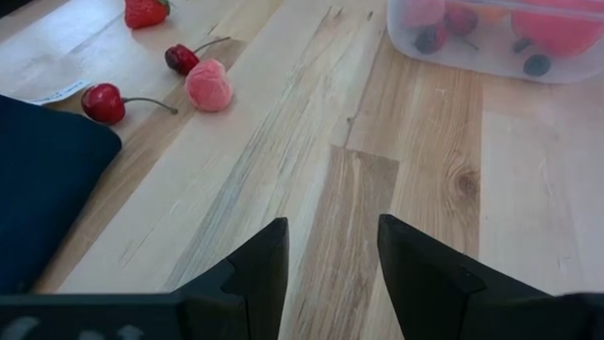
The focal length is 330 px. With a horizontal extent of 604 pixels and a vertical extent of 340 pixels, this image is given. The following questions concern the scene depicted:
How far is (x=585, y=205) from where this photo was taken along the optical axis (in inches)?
6.52

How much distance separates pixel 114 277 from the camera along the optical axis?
14.3 cm

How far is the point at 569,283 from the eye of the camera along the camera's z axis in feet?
0.46

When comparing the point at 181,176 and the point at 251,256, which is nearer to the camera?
the point at 251,256

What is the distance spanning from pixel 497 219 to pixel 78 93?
10.58 inches

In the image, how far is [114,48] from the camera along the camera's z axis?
25.6 centimetres

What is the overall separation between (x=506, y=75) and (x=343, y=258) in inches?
7.27

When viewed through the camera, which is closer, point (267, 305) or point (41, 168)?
point (267, 305)

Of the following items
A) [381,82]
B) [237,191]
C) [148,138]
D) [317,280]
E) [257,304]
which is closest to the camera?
[257,304]

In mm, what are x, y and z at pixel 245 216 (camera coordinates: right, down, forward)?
(-28, 23, 163)

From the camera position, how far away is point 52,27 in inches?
10.86

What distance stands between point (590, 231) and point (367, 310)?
0.12 metres

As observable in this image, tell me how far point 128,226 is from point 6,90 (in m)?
0.16

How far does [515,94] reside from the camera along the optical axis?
8.64 inches

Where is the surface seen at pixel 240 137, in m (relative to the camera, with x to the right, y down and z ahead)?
(-0.037, -0.019, 0.196)

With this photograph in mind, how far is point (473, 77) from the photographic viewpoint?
23.1cm

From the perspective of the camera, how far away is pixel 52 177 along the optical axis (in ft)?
0.53
